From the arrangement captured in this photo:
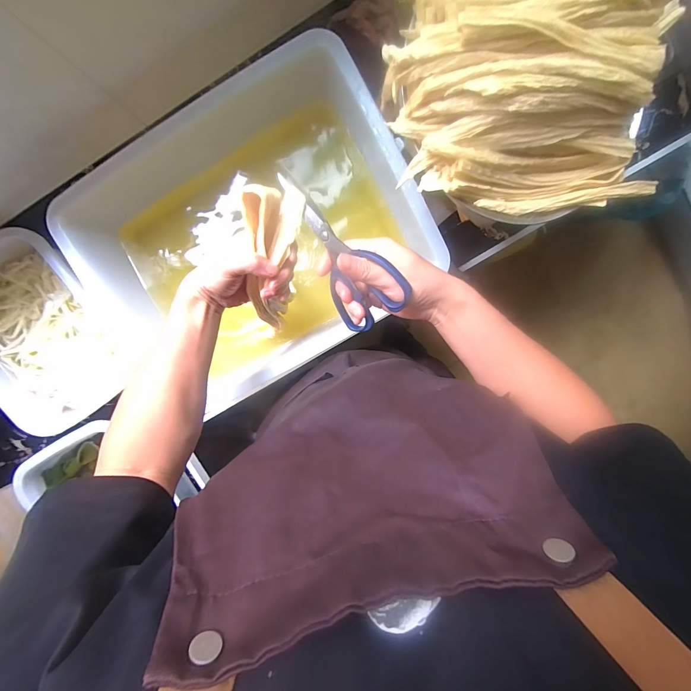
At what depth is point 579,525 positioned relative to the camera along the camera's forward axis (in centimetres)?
18.3

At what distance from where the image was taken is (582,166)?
0.409 meters

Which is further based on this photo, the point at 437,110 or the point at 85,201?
the point at 85,201

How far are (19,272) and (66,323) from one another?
0.387 ft

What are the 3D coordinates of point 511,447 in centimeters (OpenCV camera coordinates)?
(11.8, 7.2, 23.6)

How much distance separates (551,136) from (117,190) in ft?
2.043

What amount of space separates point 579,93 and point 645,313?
1.518 meters

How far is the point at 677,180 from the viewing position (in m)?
1.126

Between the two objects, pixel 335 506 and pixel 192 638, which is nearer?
pixel 192 638

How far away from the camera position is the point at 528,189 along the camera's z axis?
1.365 feet

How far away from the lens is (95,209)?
1.736 feet

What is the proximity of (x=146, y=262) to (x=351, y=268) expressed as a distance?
55.4 cm

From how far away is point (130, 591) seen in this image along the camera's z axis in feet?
0.579

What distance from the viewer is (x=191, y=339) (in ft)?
1.287

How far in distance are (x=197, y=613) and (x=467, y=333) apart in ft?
1.036

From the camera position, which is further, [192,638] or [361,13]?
[361,13]

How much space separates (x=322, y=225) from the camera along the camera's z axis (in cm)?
35.0

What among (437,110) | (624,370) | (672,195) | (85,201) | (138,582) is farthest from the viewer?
(624,370)

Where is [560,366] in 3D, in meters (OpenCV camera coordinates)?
(0.228, 0.022, 0.353)

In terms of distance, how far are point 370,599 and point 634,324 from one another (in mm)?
1788

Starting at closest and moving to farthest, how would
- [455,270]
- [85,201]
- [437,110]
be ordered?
[437,110]
[85,201]
[455,270]

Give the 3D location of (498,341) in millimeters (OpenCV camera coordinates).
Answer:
(162, -4, 352)

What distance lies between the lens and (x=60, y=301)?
60.3cm
